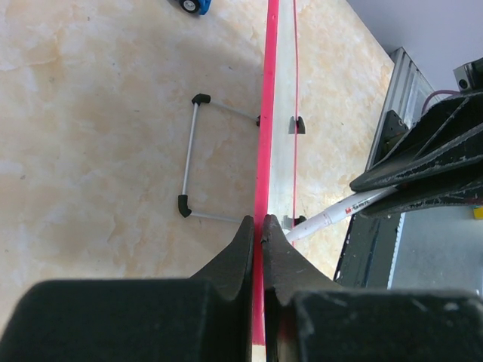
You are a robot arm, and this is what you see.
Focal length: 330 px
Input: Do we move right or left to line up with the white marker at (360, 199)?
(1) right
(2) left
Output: (1)
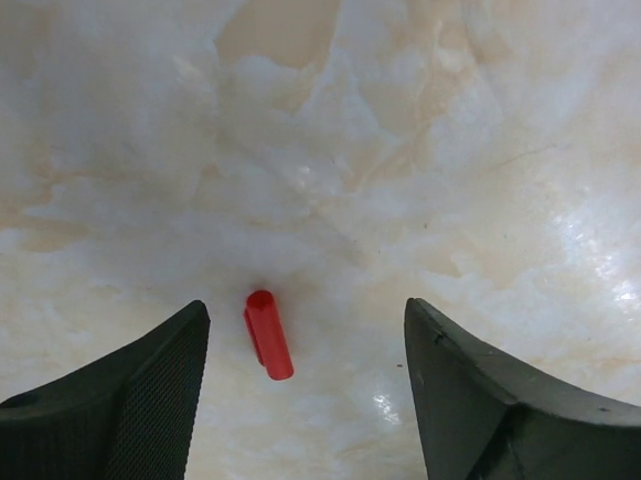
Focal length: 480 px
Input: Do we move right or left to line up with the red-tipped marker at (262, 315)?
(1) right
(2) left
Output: (2)
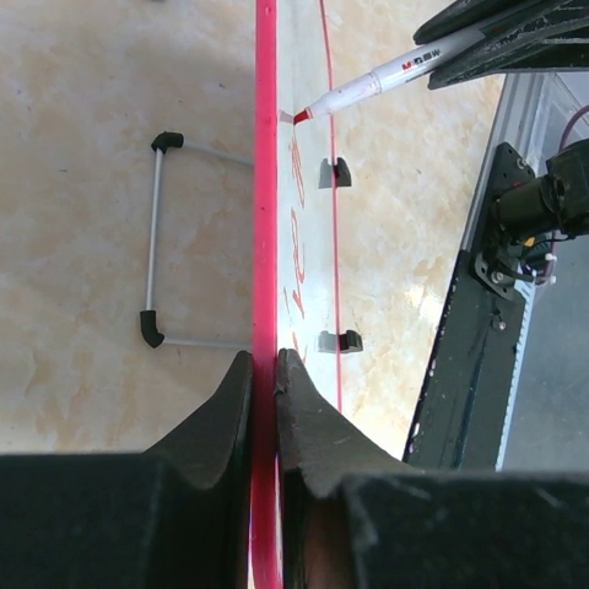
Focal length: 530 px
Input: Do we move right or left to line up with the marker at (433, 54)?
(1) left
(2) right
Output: (2)
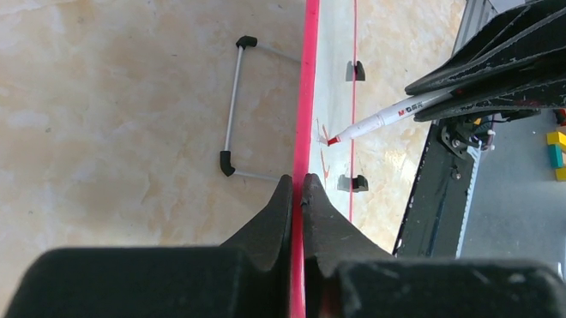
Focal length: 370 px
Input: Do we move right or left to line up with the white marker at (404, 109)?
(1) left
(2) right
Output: (2)
